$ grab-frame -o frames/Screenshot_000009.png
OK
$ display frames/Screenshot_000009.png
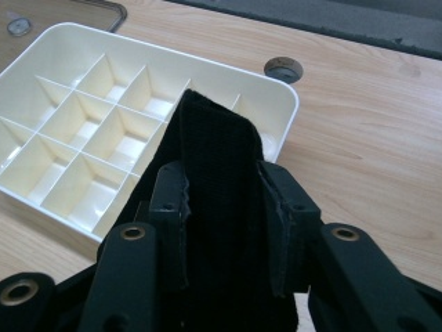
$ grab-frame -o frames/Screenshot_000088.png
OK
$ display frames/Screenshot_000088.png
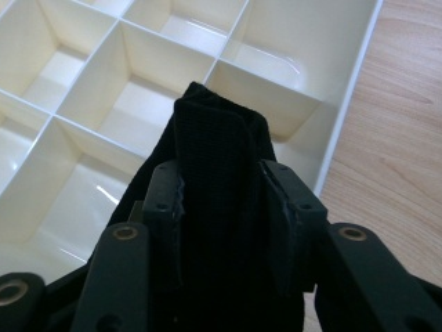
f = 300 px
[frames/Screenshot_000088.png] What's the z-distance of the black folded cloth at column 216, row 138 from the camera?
Roughly 9.1 cm
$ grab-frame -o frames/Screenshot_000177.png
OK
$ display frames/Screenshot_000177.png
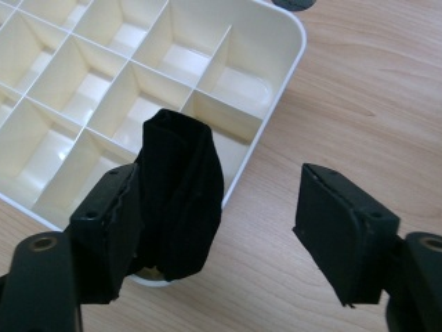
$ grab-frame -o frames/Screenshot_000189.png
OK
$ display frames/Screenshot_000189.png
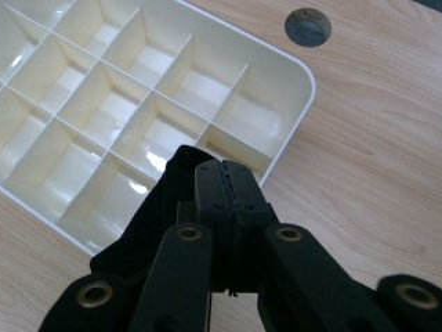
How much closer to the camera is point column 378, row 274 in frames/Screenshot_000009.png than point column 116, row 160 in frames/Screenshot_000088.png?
9.8 cm
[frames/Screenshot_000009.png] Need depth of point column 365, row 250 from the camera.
Roughly 6.6 cm
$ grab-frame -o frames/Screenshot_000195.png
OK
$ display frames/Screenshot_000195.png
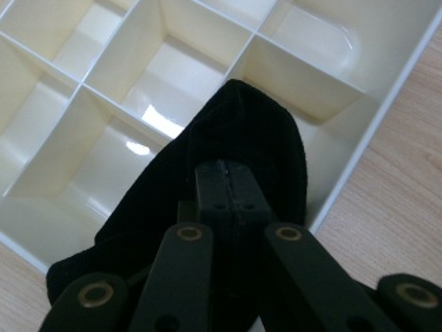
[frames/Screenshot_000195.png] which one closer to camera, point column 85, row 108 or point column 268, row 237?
Point column 268, row 237
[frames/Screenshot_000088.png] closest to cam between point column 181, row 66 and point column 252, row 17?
Point column 181, row 66
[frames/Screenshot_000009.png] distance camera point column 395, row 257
Roughly 28.3 cm
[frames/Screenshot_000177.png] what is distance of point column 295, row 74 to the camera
Roughly 28.4 cm
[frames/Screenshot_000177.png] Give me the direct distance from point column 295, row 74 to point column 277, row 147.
Roughly 7.4 cm
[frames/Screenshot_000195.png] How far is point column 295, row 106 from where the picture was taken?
Roughly 18.2 cm
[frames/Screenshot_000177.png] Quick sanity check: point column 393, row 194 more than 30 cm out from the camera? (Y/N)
N
